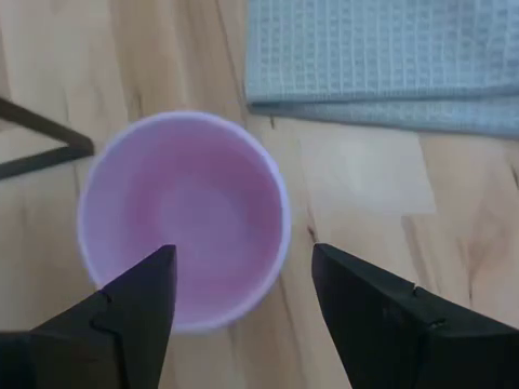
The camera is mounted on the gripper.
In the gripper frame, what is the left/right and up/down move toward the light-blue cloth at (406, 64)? Right: 106mm, then up: 57mm.
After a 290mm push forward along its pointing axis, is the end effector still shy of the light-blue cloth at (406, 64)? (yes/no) No.
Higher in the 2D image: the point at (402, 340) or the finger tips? The finger tips.
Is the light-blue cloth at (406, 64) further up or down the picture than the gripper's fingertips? Up.
